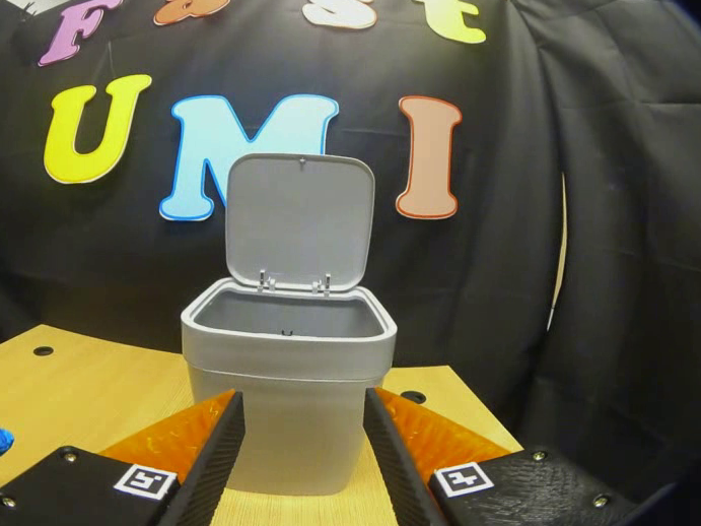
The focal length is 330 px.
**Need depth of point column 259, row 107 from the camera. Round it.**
22 inches

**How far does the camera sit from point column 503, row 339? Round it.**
29 inches

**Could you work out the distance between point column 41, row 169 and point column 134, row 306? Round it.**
18 inches

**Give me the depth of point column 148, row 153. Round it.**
21 inches

